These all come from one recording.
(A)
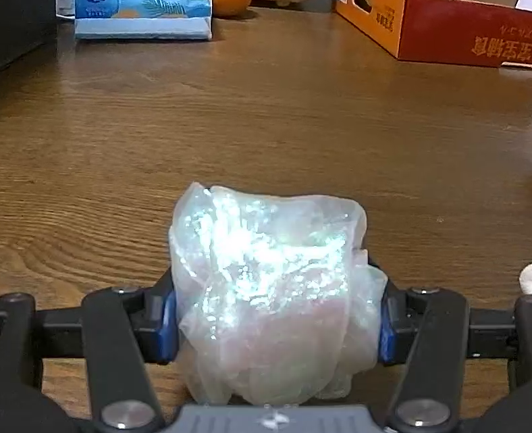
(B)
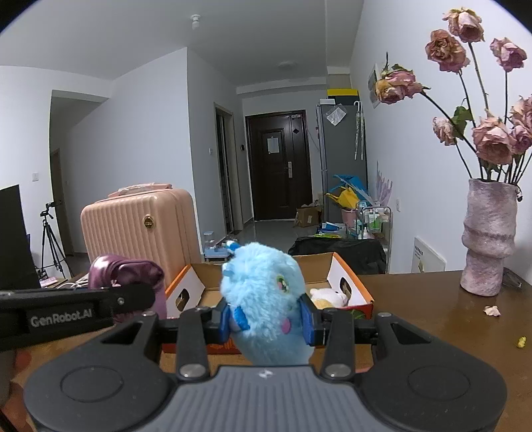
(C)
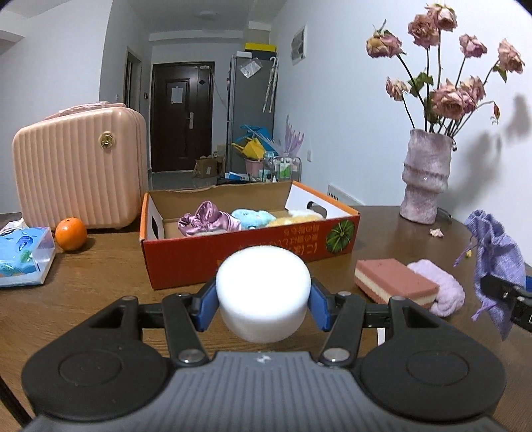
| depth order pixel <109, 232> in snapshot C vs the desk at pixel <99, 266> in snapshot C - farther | pixel <109, 232> in snapshot C |
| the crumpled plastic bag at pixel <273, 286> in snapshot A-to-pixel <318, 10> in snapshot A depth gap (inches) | 20.6 |
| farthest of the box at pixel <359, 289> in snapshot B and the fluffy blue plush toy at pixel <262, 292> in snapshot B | box |
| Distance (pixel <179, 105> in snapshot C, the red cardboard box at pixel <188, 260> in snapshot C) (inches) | 180.4 |
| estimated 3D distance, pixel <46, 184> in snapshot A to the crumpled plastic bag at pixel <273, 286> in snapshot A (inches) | 7.3 |
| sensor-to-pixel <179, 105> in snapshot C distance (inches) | 158.6 |
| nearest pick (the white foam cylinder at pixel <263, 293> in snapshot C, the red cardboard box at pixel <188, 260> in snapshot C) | white foam cylinder |
